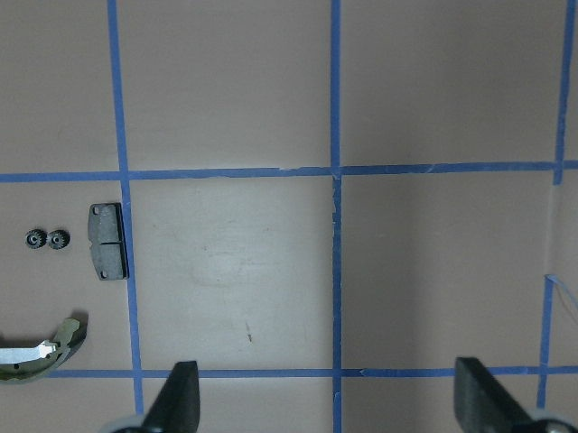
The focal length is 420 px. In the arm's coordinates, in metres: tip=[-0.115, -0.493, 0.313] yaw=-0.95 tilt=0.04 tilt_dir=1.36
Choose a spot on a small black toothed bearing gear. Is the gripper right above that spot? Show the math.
Small black toothed bearing gear: pixel (34, 239)
Where the gripper would land: (312, 245)
Offset right in the picture ≈ -0.319 m
Offset up in the picture ≈ 0.014 m
Picture right, in the arm's axes = (cos(yaw), sin(yaw)) = (cos(-0.95), sin(-0.95)) = (0.582, -0.813)
Picture up, in the arm's axes = (-sin(yaw), cos(yaw)) = (0.813, 0.582)
Move = offset right · picture right + offset up · picture up = -0.319 · (0.582, -0.813) + 0.014 · (0.813, 0.582) = (-0.174, 0.267) m
Goal = tip + move = (-0.115, -0.493) + (-0.174, 0.267) = (-0.289, -0.226) m
Length of the move = √((-0.174)² + 0.267²) = 0.319 m
Lined up (within 0.02 m)? 0.319 ≥ 0.02, so no
